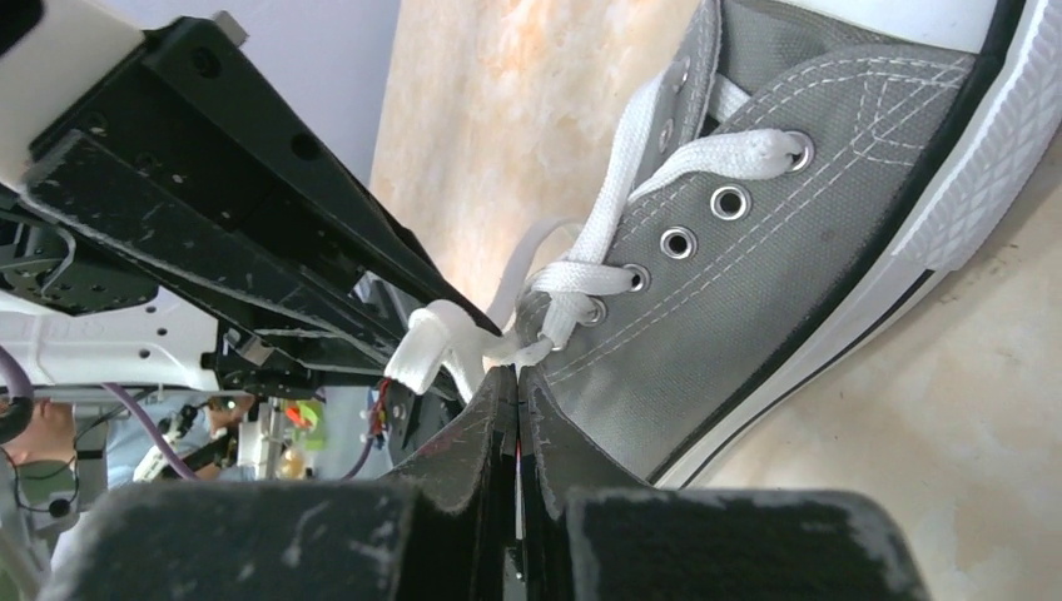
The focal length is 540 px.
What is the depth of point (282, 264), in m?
0.156
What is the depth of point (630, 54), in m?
0.235
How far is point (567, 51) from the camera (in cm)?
28.1
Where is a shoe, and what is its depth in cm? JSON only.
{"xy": [834, 134], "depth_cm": 11.1}
